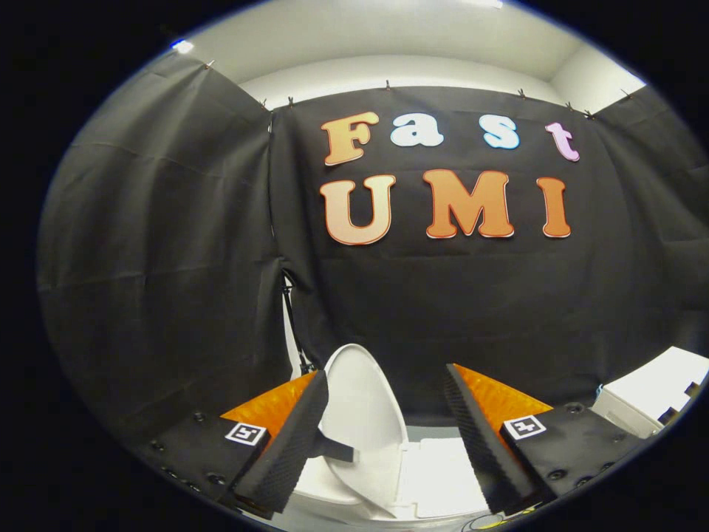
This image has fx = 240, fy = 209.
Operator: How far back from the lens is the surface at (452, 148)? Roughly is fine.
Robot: 0.96 metres
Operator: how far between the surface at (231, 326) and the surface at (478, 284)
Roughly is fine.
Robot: 1.07 metres
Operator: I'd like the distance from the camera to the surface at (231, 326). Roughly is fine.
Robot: 0.87 metres
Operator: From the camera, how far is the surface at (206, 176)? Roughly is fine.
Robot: 0.79 metres
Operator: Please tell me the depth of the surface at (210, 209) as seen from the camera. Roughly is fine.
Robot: 0.82 metres
